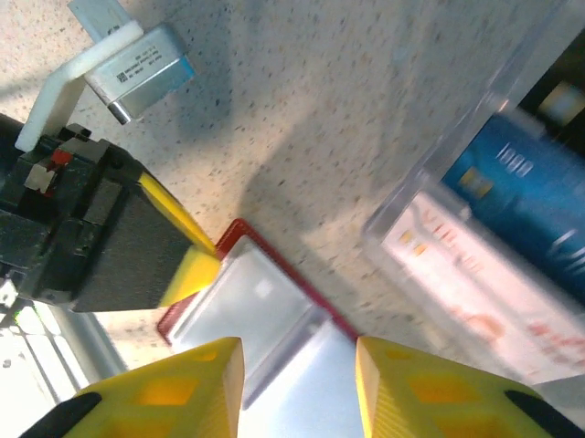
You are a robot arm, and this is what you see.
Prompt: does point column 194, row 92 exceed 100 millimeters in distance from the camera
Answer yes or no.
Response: Yes

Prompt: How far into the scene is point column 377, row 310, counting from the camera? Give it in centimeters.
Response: 19.1 centimeters

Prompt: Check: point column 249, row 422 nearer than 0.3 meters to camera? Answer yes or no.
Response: Yes

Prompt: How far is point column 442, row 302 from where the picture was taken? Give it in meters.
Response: 0.158 meters

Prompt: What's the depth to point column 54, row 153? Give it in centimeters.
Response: 13.9 centimeters

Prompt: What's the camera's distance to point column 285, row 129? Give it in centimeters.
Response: 21.5 centimeters

